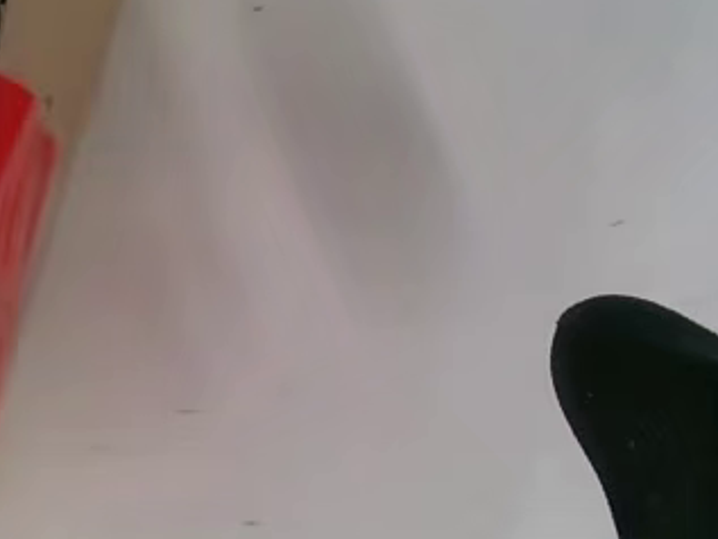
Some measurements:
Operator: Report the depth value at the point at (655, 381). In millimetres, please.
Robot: 86 millimetres.
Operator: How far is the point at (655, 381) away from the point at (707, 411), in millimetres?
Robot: 9 millimetres.
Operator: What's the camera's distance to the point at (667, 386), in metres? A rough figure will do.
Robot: 0.08 metres.
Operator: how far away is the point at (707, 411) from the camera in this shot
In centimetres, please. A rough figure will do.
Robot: 8 centimetres.
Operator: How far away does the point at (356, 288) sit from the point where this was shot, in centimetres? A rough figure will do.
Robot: 15 centimetres.
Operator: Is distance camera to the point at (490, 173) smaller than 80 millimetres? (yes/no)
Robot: No.
